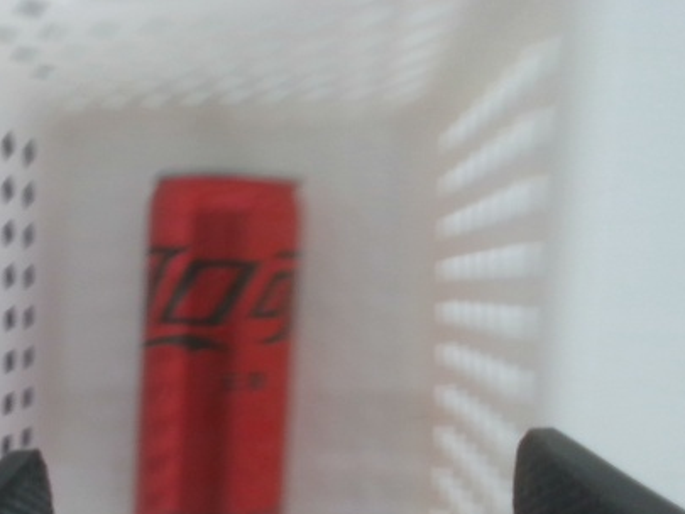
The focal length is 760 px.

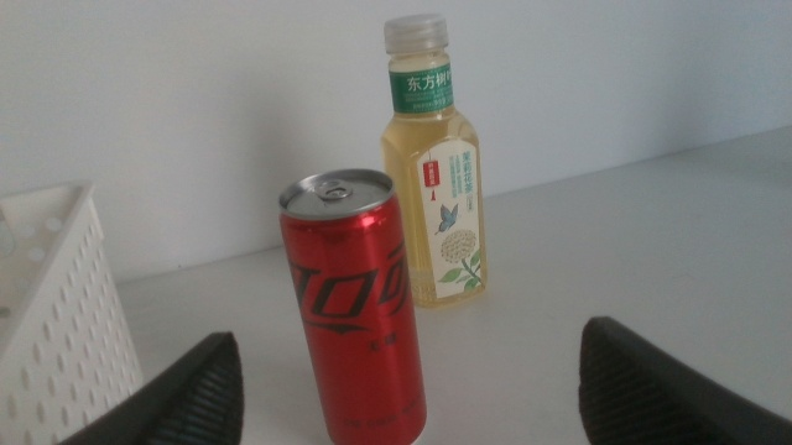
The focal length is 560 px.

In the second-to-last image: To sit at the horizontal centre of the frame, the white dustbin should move left.
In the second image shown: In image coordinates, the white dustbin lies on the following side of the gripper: left.
